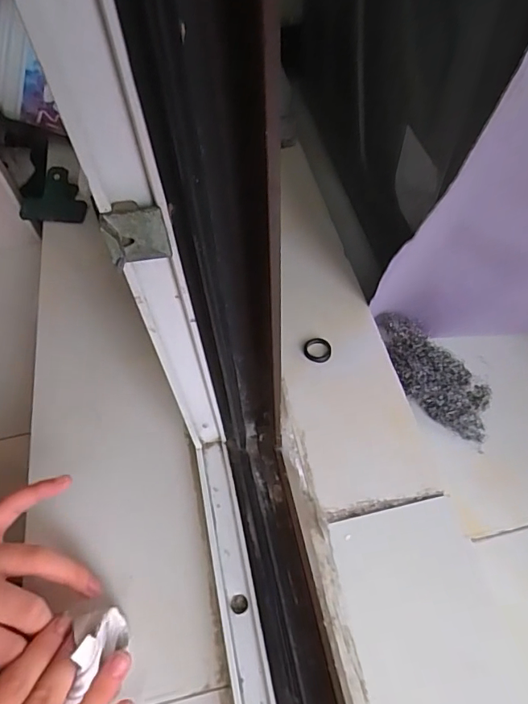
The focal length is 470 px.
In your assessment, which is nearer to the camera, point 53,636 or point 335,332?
point 53,636

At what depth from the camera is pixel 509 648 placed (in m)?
0.350

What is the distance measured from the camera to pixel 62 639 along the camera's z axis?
0.252 meters

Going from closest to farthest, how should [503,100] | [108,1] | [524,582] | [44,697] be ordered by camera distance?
[108,1]
[503,100]
[44,697]
[524,582]

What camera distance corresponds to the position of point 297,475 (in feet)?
1.072

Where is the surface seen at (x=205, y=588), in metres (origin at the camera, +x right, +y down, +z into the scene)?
(-0.036, 0.146, 0.289)

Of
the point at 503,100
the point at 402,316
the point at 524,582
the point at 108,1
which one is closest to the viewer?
the point at 108,1

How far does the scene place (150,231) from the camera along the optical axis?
6.20 inches

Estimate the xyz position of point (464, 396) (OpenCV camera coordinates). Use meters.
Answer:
(0.174, 0.039, 0.406)

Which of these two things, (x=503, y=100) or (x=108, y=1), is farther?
(x=503, y=100)

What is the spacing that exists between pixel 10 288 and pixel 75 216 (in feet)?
0.531

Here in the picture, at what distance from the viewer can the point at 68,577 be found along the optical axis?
0.885 feet

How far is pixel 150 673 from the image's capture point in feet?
0.867

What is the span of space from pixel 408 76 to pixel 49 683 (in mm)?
567

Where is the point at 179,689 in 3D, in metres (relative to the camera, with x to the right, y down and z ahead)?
(-0.047, 0.188, 0.261)

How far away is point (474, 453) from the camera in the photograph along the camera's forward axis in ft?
1.332

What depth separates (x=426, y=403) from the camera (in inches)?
16.40

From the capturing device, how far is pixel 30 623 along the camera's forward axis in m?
0.250

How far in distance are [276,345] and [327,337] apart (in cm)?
18.4

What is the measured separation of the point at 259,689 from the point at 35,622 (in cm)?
12.5

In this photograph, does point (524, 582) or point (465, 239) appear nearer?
point (465, 239)

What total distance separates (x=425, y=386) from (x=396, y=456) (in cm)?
7.1

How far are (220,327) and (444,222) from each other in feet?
0.521
